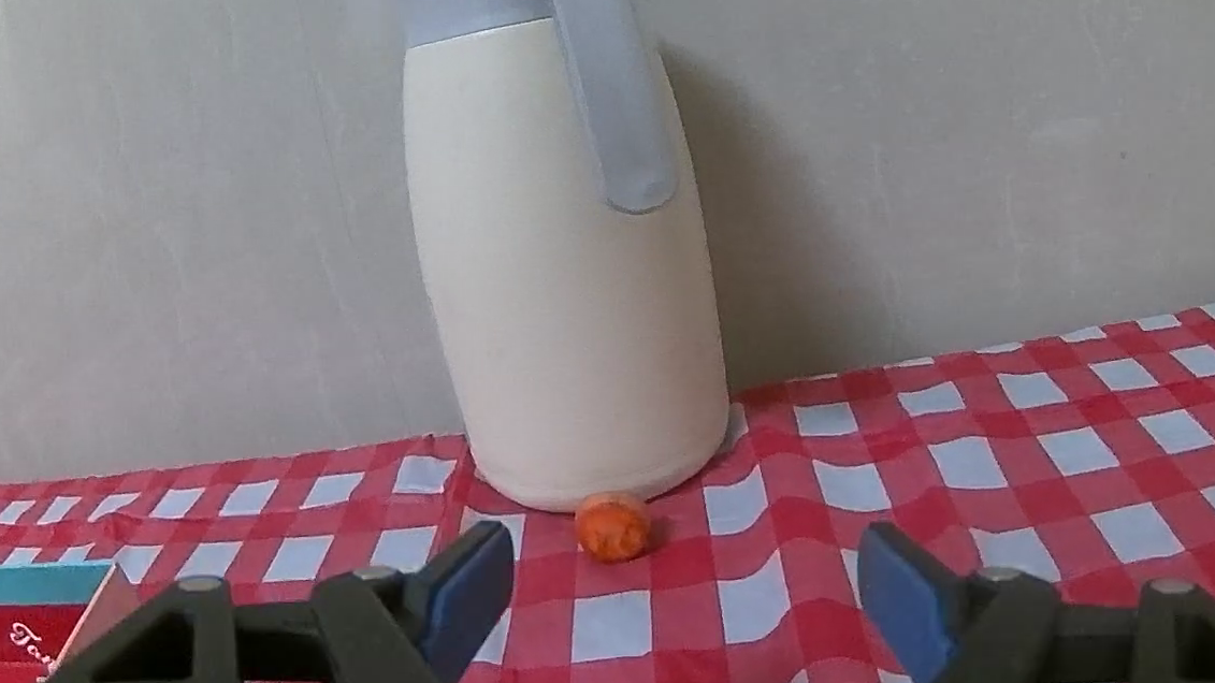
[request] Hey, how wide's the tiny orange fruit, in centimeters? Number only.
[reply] 3.3
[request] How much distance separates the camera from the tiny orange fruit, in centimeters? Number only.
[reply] 31.1
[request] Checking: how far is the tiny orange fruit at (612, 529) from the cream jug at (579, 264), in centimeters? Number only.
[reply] 10.5
